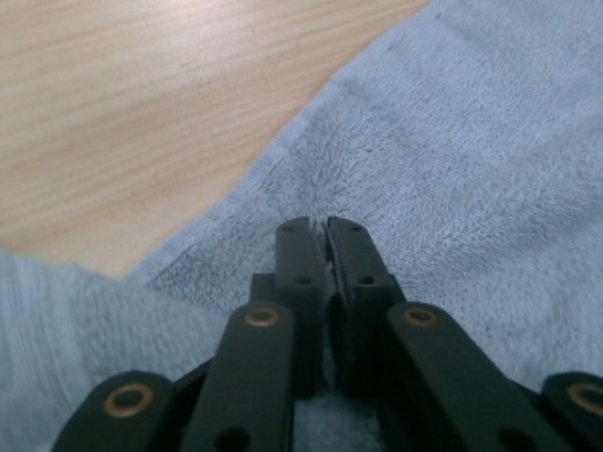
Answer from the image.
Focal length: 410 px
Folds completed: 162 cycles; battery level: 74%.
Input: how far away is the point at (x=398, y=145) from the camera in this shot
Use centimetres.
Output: Its depth is about 12.7 cm.
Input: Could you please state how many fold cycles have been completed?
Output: A total of 162 fold cycles have been completed.
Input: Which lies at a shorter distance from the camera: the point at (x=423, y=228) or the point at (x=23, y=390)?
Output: Going with the point at (x=23, y=390).
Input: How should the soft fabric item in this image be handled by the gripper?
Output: The fabric should be pinched firmly between the jaws and lifted slowly so that it does not slip or snag.
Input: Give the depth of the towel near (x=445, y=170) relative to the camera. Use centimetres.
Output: Roughly 12.3 cm.
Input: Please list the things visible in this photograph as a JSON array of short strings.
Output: ["grey-blue towel", "light wood-grain surface", "black gripper"]
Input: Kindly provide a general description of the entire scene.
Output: A grey-blue towel with a fluffy texture lies on a light surface with a wood-grain pattern. A black two-jawed gripper with brass-coloured rings around its holes extends from the bottom of the view, with its jaws close together over the fabric.
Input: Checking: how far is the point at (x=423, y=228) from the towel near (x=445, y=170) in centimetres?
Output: Straight line: 2.5 cm.
